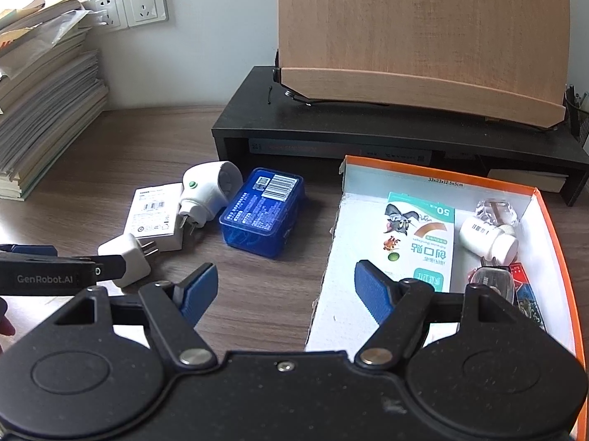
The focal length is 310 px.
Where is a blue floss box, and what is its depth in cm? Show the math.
Location: (257, 221)
Opposite edges: (233, 198), (294, 222)
Apparent size = √((294 - 233)² + (222 - 198)²) = 66 px
True size ≈ 6.5 cm
Distance = focal length × true size / apparent size = 310 × 6.5 / 66 = 30.5 cm
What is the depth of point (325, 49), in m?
0.323
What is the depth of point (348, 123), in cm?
31.5
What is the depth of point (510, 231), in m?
0.249
